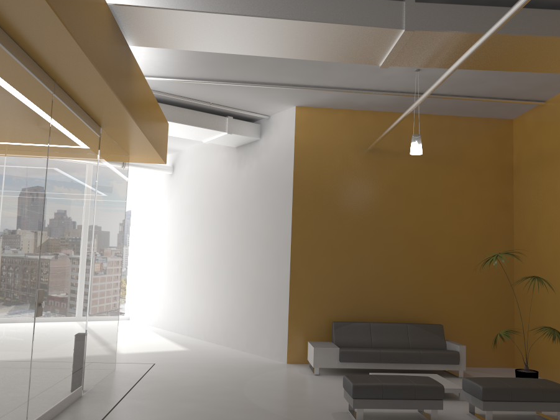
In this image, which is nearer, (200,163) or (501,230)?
(501,230)

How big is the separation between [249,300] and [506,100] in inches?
227

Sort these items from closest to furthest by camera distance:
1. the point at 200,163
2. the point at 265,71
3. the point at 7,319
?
the point at 7,319
the point at 265,71
the point at 200,163

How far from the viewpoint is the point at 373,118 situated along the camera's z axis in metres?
9.92

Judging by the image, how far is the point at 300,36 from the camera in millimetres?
5794

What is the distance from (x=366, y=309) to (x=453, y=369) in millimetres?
1760

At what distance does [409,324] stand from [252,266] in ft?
10.3

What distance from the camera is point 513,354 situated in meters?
9.63

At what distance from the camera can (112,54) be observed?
5447mm

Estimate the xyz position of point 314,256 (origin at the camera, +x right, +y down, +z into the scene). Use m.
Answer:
(0.60, 0.82, 9.58)

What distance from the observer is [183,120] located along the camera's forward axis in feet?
32.4

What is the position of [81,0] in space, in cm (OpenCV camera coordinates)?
(-156, -165, 440)

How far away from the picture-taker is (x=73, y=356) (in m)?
6.25

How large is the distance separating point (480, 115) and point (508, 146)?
773mm

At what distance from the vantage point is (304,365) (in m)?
9.22

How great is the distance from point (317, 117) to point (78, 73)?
5.44 m

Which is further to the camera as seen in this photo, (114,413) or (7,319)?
(114,413)

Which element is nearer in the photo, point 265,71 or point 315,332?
point 265,71

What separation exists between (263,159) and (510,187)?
4609 millimetres

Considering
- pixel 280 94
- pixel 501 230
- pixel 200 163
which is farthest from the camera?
pixel 200 163

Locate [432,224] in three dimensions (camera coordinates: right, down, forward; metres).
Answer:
(2.72, 0.26, 9.78)

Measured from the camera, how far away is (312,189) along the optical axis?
9.70 metres

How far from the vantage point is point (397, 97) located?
29.9 feet
